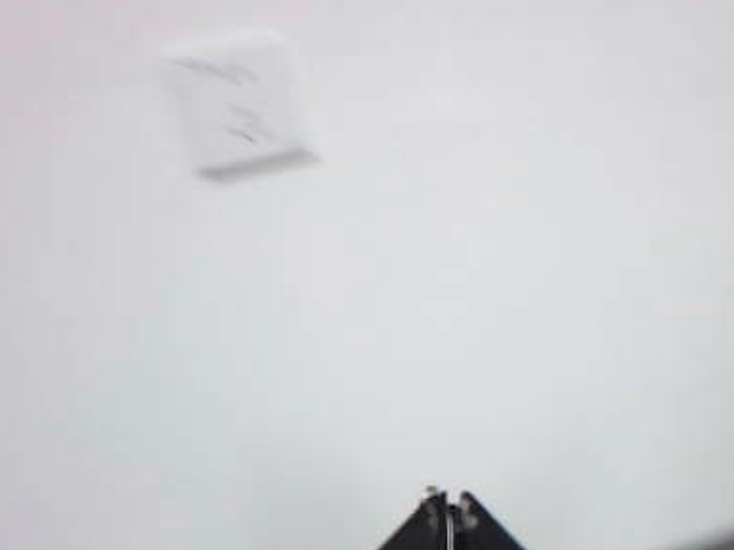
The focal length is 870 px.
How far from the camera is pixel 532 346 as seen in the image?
786mm

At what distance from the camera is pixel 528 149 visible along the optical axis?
76.8cm

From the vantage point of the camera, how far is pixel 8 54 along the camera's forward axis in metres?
0.720

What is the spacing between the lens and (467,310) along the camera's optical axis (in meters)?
0.772

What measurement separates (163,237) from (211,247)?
0.038 m

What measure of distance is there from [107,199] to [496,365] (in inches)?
14.09

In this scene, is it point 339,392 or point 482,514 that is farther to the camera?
point 339,392

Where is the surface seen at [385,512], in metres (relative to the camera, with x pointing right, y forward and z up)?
(0.016, 0.788, -0.220)

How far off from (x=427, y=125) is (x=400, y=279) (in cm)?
13.5

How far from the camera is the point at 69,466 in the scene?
2.440ft

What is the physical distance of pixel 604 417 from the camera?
0.813 metres

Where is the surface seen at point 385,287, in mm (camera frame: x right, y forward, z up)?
(16, 762, -11)

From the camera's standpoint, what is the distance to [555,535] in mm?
830

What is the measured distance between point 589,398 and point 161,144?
443mm

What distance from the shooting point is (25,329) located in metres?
0.728

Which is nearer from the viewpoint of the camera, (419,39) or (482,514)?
(482,514)

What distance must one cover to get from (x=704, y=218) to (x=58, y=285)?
0.569m

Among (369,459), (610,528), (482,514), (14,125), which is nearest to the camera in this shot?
(482,514)

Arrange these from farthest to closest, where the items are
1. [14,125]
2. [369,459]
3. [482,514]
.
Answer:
[369,459], [14,125], [482,514]

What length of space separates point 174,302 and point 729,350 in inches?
20.62

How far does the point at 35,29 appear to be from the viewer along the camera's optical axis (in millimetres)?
721

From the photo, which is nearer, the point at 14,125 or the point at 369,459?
the point at 14,125

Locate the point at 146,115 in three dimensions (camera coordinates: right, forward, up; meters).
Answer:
(-0.176, 0.734, 0.127)
